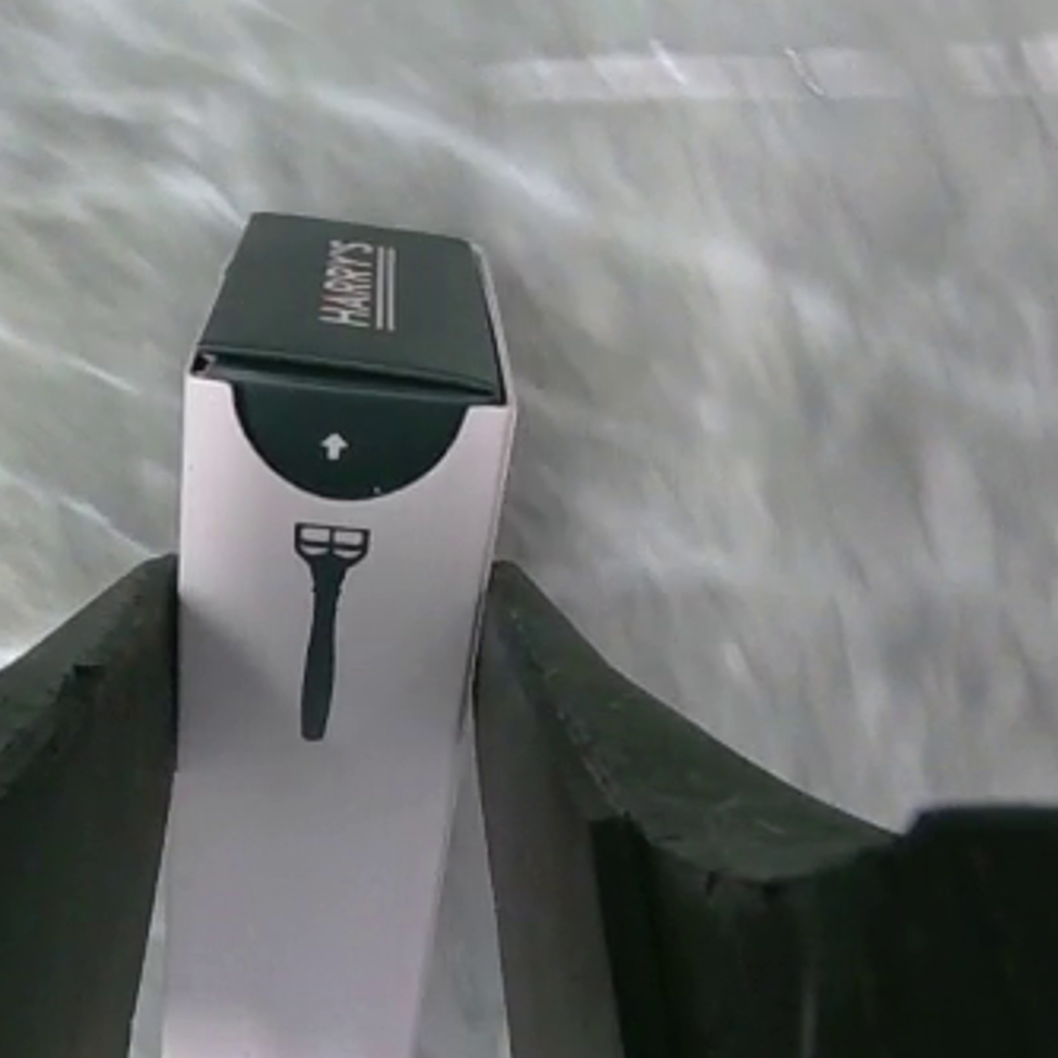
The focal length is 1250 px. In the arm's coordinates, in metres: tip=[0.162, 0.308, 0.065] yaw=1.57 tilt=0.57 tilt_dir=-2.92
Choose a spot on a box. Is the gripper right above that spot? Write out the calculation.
Box: at (350, 400)
Going straight down, the gripper lands at: (324, 587)
Error right in the picture ≈ 0.006 m
Error up in the picture ≈ 0.029 m
Picture right, in the arm's axes = (cos(yaw), sin(yaw)) = (cos(1.57), sin(1.57)) = (0.001, 1.000)
Picture up, in the arm's axes = (-sin(yaw), cos(yaw)) = (-1.000, 0.001)
Move = error right * picture right + error up * picture up = 0.006 * (0.001, 1.000) + 0.029 * (-1.000, 0.001) = (-0.029, 0.006) m
Target = tip + move = (0.162, 0.308) + (-0.029, 0.006) = (0.133, 0.314) m
Distance to move = sqrt((-0.029)^2 + 0.006^2) = 0.030 m
Lined up (within 0.02 m)? 0.030 >= 0.02, so no
